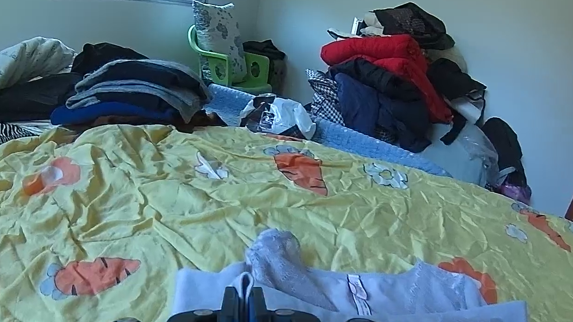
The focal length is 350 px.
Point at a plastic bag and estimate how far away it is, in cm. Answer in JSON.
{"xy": [268, 112], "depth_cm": 81.4}
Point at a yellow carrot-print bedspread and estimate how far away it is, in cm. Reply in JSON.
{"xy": [9, 254], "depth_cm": 28.4}
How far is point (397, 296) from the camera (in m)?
0.326
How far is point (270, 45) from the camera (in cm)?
249.4
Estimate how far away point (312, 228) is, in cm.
42.6
